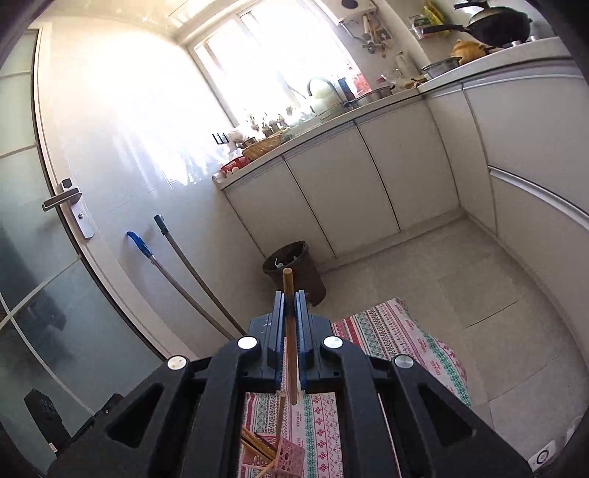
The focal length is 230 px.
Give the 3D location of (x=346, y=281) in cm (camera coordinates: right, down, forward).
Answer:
(30.6, 20.9, 120.8)

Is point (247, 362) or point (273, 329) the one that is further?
point (273, 329)

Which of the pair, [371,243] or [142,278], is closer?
[142,278]

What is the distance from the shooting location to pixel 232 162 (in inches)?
49.24

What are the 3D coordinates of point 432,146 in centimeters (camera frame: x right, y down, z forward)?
(71.1, -48.5, 90.3)

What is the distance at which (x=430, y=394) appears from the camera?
0.050 meters

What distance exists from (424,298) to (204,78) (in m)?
2.238

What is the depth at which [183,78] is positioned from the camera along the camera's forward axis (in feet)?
4.017

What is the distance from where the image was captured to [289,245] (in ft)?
4.154

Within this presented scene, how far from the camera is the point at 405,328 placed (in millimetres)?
464

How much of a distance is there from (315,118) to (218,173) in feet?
2.521

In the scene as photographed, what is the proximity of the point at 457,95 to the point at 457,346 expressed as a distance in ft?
2.905

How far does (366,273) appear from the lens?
46.25 inches

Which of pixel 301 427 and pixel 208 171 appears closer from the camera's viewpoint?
pixel 301 427

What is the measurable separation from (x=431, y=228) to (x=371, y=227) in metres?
0.362

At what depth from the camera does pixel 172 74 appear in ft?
3.594

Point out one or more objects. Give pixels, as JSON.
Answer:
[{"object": "single chopstick", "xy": [290, 331]}]

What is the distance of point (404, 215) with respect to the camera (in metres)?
1.104
